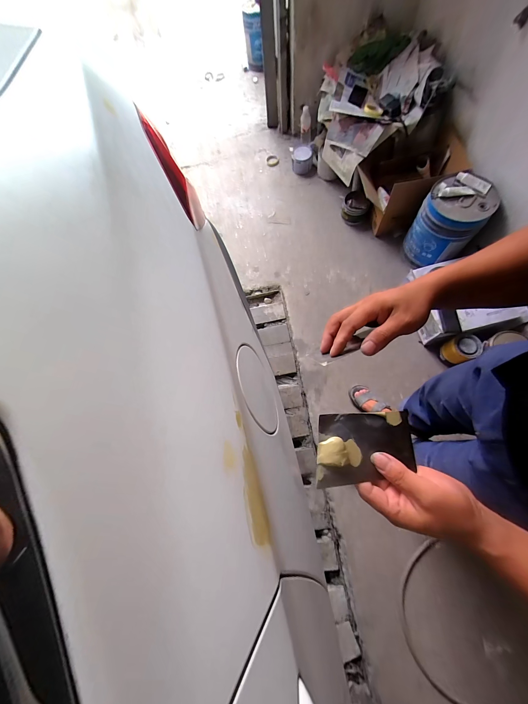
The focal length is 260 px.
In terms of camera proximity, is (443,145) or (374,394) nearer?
(374,394)

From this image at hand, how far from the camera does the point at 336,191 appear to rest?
1.692 m

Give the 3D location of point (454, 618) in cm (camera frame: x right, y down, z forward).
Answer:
(68.3, 95.0, 92.8)

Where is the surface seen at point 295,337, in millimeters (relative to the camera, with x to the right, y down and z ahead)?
(174, -77, 1367)

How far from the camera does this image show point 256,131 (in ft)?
6.858

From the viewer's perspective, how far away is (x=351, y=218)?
5.015 ft

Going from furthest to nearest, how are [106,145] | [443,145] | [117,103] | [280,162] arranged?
[280,162] → [443,145] → [117,103] → [106,145]

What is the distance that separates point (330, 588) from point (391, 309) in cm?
127.4

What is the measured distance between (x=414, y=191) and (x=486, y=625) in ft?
5.768

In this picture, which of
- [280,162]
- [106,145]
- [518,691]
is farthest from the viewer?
[280,162]

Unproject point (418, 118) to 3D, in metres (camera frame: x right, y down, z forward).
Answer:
(0.769, -1.154, 1.242)

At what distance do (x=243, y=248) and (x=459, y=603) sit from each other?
1.867 metres

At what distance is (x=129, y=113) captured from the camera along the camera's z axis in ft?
1.260

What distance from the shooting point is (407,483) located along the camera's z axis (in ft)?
0.876

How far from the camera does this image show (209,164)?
1.874m

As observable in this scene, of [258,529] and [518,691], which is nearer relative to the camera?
[258,529]

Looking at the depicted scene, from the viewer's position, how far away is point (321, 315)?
140.1cm

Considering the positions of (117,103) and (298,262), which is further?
(298,262)

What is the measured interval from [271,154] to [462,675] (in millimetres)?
2802

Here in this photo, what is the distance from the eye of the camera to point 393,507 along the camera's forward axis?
0.892 ft

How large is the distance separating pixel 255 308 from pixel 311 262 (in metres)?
0.478

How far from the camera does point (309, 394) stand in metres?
1.240

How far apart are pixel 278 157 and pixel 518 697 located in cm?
282.1
